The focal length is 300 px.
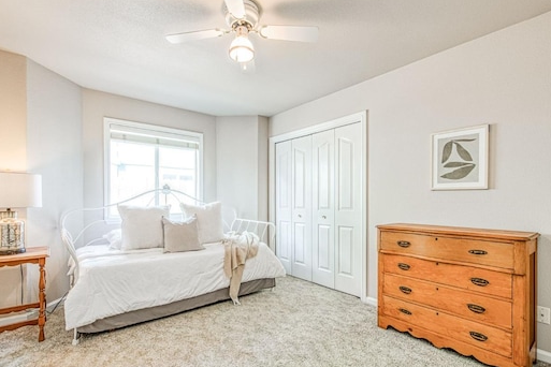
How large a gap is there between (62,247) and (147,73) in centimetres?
202

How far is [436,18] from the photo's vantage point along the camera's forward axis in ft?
7.09

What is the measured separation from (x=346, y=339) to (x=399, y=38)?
7.91ft

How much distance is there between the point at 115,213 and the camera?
374cm

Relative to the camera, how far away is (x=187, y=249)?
3.08 meters

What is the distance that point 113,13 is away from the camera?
2.04 m

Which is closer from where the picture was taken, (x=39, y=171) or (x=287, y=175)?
(x=39, y=171)

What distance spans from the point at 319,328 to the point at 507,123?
2.17m

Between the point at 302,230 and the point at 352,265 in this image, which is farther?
the point at 302,230

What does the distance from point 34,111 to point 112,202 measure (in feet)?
4.31

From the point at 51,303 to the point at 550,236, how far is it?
14.1ft

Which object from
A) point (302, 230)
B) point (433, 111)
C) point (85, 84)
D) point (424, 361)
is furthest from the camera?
point (302, 230)

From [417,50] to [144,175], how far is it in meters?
3.46

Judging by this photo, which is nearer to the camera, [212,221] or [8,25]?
[8,25]

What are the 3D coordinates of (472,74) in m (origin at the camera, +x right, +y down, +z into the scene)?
(1.57, -0.87, 2.48)

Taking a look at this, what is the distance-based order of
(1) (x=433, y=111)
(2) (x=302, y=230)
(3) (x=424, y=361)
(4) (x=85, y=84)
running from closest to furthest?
(3) (x=424, y=361), (1) (x=433, y=111), (4) (x=85, y=84), (2) (x=302, y=230)

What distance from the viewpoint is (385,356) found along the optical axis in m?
2.12

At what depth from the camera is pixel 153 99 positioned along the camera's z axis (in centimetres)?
394

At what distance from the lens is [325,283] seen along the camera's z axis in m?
3.79

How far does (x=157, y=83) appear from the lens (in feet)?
11.0

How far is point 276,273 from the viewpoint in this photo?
3.47 m

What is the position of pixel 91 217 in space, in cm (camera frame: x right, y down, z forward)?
(-222, 41, 354)

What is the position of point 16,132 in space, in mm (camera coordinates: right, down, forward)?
(-2335, -455, 2648)
